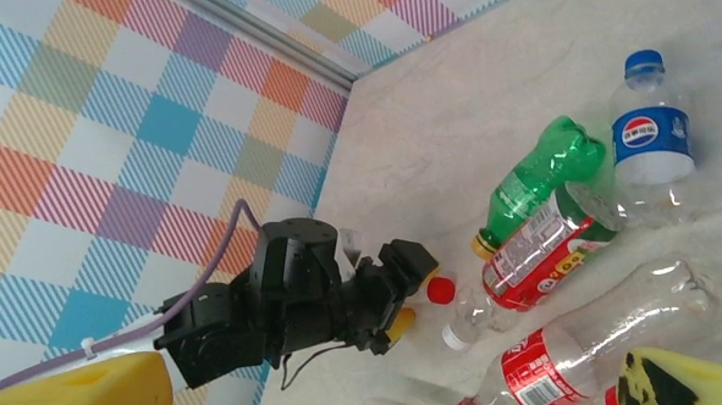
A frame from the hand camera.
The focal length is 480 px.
The Euclidean distance from the gripper fingertips to the blue-labelled bottle near (649, 133) is 35 cm.
From the hand's current position, the green bottle near (544, 175) is to the right.
The forward offset of the green bottle near (544, 175) from the gripper's fingertips along the gripper's pointing direction is 34 cm.
